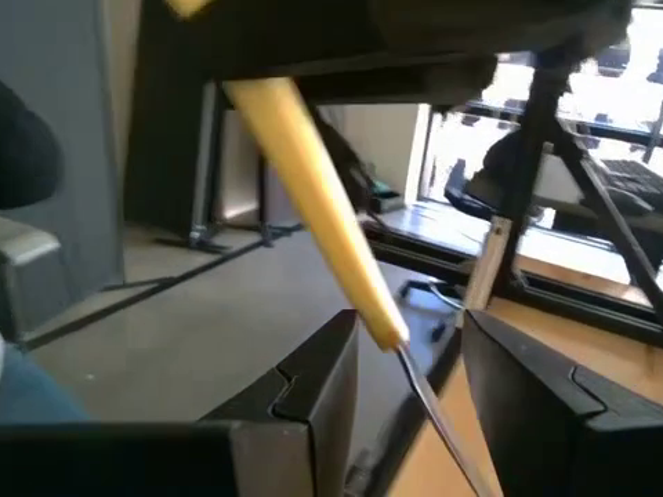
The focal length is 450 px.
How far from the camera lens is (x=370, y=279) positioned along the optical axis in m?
0.108

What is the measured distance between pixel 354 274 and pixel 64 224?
215.6 cm

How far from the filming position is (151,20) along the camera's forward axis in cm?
257.4

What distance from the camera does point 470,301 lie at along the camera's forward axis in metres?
0.518

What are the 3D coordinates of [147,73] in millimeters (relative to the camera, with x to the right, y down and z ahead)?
(-1062, -1016, 2701)

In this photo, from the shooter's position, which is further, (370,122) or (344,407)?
(370,122)

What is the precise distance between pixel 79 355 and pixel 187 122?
1.509 meters

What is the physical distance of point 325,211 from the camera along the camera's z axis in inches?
4.04

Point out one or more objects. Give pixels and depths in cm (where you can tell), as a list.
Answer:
- thin metal shaft (428, 406)
- pale yellow handle (318, 207): 10.2 cm

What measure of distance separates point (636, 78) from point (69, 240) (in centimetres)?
326.0

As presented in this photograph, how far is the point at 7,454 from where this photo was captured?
37 millimetres

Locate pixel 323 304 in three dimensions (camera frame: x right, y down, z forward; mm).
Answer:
(-30, 273, 2207)

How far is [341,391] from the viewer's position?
79 millimetres

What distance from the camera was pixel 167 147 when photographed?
9.264 feet

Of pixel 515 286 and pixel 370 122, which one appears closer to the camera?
pixel 515 286

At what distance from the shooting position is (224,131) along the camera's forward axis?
2.881m

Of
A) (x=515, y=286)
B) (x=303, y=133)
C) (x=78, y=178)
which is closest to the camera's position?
(x=303, y=133)

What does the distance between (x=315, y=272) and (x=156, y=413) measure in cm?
123.5
